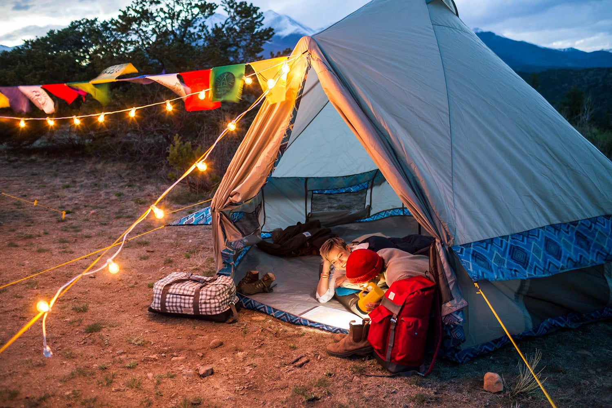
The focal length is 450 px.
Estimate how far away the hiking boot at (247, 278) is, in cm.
413.7
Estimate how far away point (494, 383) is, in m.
2.648
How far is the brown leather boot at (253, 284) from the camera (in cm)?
405.1
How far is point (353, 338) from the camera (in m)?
3.043
